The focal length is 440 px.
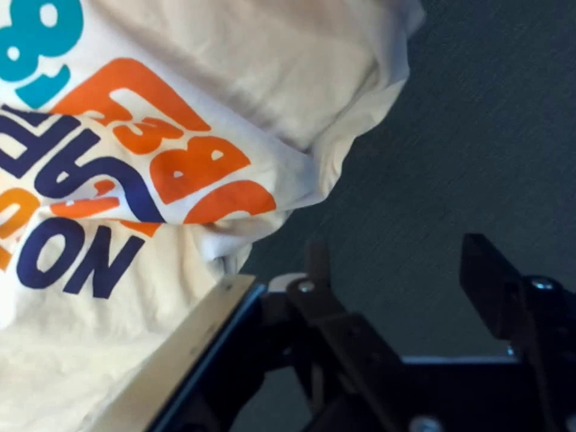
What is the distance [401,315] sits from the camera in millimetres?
1232

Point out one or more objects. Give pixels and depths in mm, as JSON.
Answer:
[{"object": "wrinkled t-shirt", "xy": [251, 78], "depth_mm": 241}]

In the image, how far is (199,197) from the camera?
26.0cm

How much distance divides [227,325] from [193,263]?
186 mm

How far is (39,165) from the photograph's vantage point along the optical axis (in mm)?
251

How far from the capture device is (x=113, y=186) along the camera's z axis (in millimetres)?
255

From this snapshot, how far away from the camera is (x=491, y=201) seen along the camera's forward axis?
3.559 ft

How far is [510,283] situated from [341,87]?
155 millimetres

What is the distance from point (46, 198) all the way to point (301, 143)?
147 millimetres

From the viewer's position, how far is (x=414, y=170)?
3.366ft

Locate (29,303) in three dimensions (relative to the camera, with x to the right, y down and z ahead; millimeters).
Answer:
(-152, 52, 274)

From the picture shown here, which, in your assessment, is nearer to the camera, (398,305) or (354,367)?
(354,367)

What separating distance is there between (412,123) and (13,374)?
0.87 metres

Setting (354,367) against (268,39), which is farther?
(268,39)

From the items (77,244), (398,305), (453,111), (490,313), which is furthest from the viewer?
(398,305)

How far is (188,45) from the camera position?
23.1cm

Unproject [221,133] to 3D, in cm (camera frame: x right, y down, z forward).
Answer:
(-3.7, -4.6, 24.9)

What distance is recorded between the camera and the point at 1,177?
0.25 m
